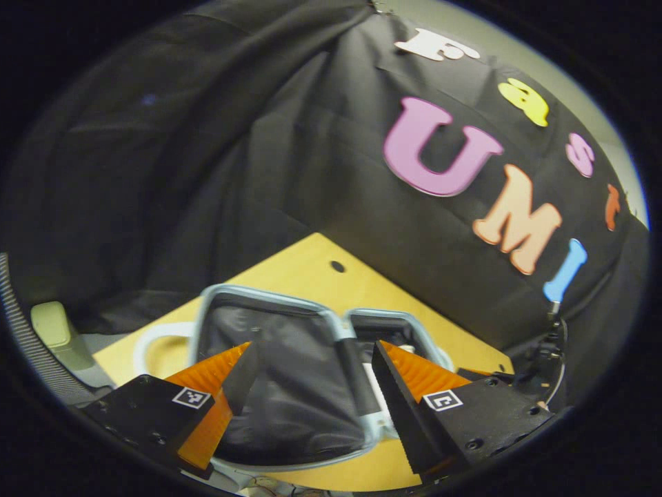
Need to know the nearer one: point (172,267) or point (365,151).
point (365,151)
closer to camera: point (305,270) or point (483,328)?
point (305,270)
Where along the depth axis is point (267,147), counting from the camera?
650 mm
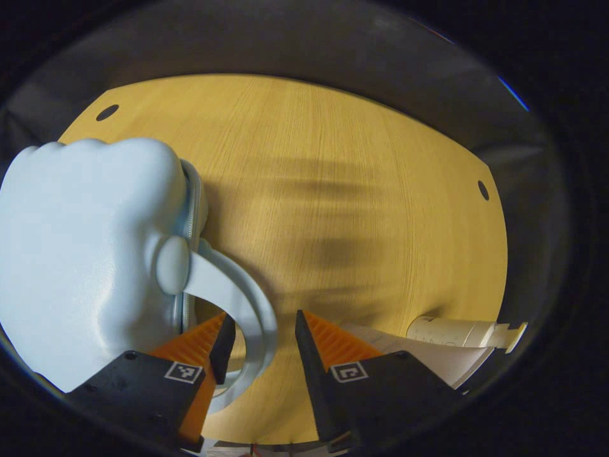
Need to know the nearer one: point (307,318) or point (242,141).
point (307,318)
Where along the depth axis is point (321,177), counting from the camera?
259 mm
